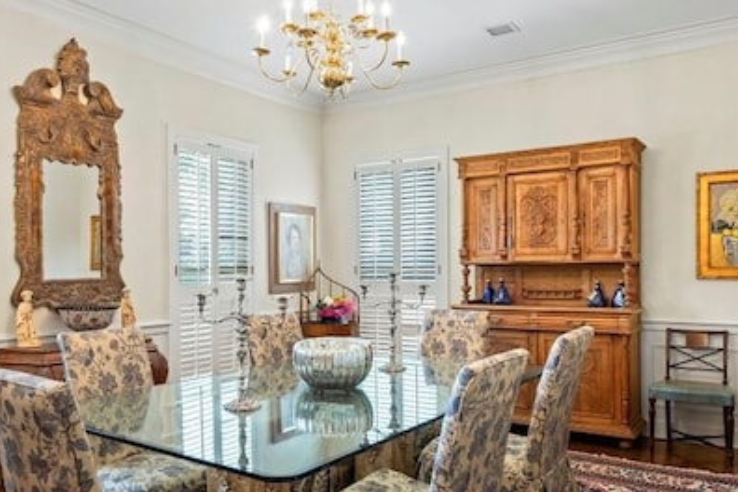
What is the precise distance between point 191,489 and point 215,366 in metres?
2.70

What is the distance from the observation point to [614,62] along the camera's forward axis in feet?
17.6

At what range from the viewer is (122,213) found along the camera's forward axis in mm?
4457

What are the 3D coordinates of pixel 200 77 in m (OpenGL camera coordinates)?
(-1.38, 1.36, -5.20)

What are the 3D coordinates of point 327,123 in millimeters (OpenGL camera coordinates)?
(-450, 1243, -6688)

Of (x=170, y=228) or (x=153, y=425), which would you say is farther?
(x=170, y=228)

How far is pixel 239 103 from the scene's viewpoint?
221 inches

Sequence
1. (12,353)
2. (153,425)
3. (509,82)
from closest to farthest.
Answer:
1. (153,425)
2. (12,353)
3. (509,82)

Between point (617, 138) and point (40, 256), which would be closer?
point (40, 256)

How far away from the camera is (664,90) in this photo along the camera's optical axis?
5185 millimetres

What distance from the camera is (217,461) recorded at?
1.90m

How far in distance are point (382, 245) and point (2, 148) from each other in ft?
11.5

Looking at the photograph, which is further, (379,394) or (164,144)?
(164,144)

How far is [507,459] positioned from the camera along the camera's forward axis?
2.70 meters

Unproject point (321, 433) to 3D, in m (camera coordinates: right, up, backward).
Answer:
(-0.17, -0.66, -2.22)

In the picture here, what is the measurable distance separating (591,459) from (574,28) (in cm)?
303

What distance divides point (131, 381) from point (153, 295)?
176 cm

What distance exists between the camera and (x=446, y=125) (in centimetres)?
605

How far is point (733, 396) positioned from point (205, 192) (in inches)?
160

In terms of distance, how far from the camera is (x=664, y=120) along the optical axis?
5172 millimetres

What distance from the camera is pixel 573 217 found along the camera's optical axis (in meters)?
5.09

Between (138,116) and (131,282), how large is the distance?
122 cm

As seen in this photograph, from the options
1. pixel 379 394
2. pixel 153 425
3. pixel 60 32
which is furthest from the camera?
pixel 60 32
